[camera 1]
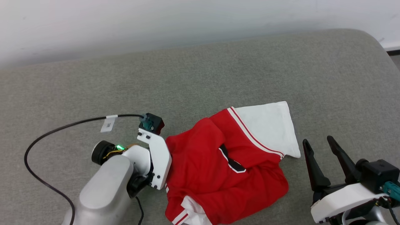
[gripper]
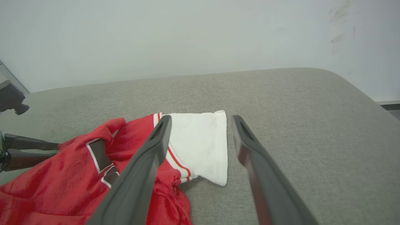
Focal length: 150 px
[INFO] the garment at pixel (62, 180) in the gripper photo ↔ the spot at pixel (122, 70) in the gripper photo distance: 552 millimetres
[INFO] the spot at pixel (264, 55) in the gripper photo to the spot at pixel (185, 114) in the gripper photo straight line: 443 millimetres
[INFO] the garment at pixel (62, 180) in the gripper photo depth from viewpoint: 174 millimetres
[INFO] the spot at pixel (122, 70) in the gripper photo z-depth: 638 millimetres
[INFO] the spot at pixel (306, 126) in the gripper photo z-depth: 255 millimetres
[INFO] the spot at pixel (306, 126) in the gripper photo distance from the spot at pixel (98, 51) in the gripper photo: 719 millimetres
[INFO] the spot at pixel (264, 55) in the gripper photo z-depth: 570 millimetres
